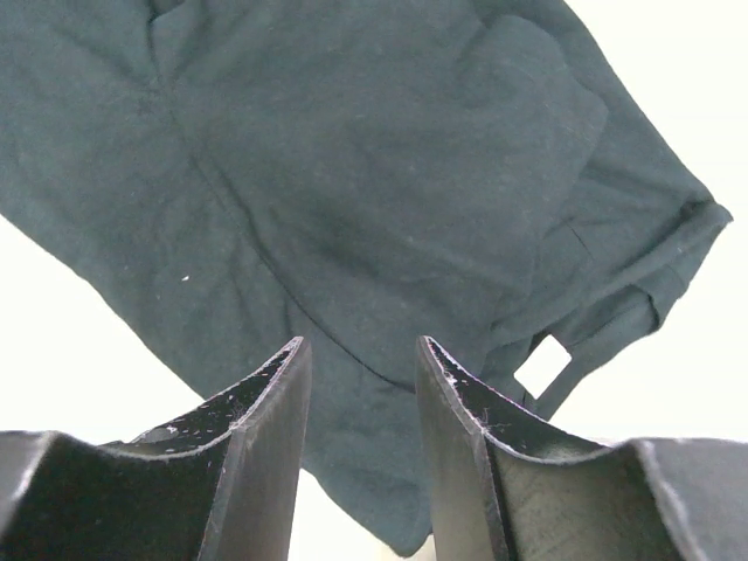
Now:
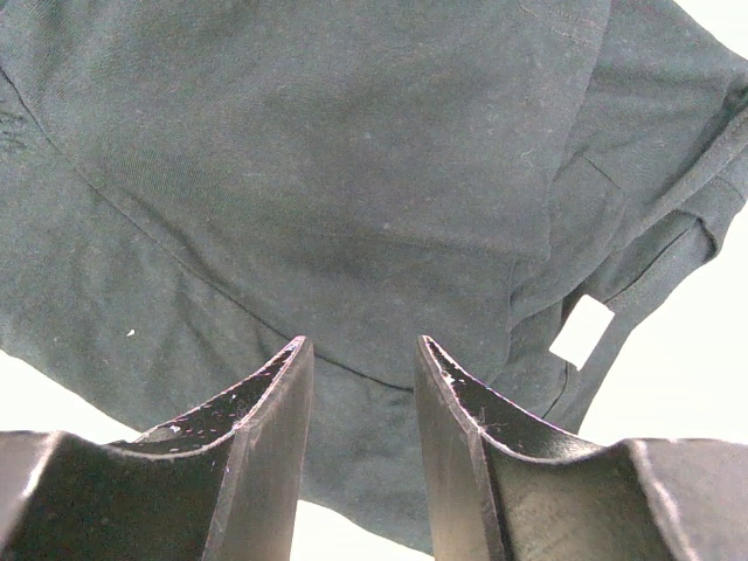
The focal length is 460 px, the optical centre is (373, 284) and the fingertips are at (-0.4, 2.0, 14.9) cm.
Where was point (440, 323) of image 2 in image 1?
[432, 331]
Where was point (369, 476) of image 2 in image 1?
[348, 447]
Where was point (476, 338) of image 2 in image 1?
[458, 351]
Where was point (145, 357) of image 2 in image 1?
[192, 301]
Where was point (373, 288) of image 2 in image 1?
[385, 289]
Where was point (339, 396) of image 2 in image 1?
[337, 374]
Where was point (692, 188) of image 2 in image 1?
[646, 270]
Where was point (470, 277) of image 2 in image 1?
[463, 299]
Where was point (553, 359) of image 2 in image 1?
[515, 386]
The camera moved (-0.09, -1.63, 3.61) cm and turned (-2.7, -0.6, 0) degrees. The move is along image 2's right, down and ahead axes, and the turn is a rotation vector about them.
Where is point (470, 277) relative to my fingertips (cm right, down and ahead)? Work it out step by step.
In image 1: (463, 299)
Lens distortion: small
Without the rotation = (463, 299) rotated by (2.7, 0.6, 0) degrees = (468, 277)
Parallax in x = 468 - 470 = -2 px, too small to triangulate
Depth by eye ≈ 19.9 cm
Right of the camera = (x - centre x) · depth / focal length = (470 - 373) · 19.9 / 460 = 4.2 cm
Down from the camera = (y - centre y) · depth / focal length = (277 - 284) · 19.9 / 460 = -0.3 cm
From the fingertips = (right, down, depth) - fingertips = (4.2, -0.3, 19.9) - (-0.4, 2.0, 14.9) = (4.6, -2.3, 5.0) cm
Between the fingers? no
